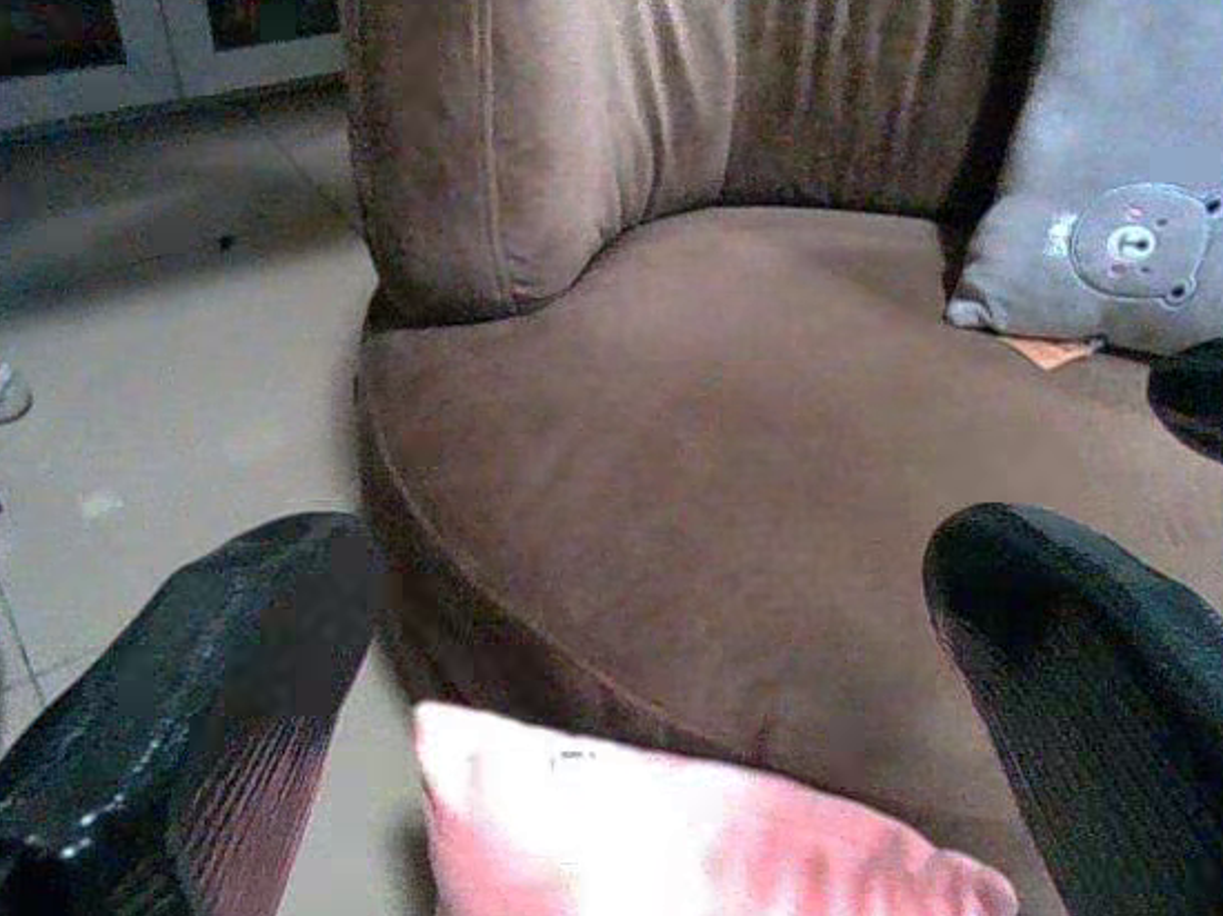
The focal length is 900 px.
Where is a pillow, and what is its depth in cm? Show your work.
Position in the image: (603, 868)
Edges: (432, 851), (939, 851)
Span in pixels = 939 − 432 = 507 px
Real span ≈ 24.4 cm
Depth = focal length × real span ÷ span in pixels = 900 × 24.4 ÷ 507 = 43.3 cm
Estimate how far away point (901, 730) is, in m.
0.45
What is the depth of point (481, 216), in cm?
54.3
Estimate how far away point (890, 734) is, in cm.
44.8
